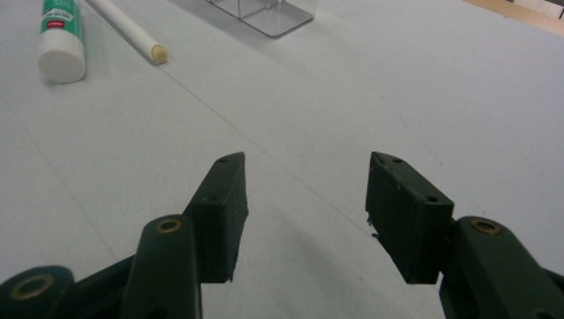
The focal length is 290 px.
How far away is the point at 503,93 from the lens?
0.720 ft

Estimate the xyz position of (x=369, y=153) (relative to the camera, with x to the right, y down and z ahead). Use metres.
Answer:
(0.054, -0.003, 0.177)

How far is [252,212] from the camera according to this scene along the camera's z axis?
5.90 inches

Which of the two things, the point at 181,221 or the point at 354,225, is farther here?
the point at 354,225

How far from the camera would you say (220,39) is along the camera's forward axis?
24.2 centimetres

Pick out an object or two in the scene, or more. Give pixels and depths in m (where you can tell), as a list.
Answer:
- clear divided box (262, 13)
- white stick (129, 31): 0.229 m
- green-and-white glue stick (61, 36): 0.192 m

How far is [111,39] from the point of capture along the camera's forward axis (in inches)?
9.25

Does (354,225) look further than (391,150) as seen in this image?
No

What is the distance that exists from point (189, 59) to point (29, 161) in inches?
4.85

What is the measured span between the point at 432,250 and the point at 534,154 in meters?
0.169

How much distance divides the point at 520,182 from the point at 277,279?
0.155 metres

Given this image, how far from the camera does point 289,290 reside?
128mm

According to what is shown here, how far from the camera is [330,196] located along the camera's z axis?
15.8cm

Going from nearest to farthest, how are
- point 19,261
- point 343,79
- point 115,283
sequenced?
point 115,283, point 19,261, point 343,79

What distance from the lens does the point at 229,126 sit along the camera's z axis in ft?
0.604

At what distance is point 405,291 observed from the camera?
130mm

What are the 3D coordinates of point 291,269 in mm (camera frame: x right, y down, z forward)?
(5, 51, 134)

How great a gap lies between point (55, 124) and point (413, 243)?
208mm
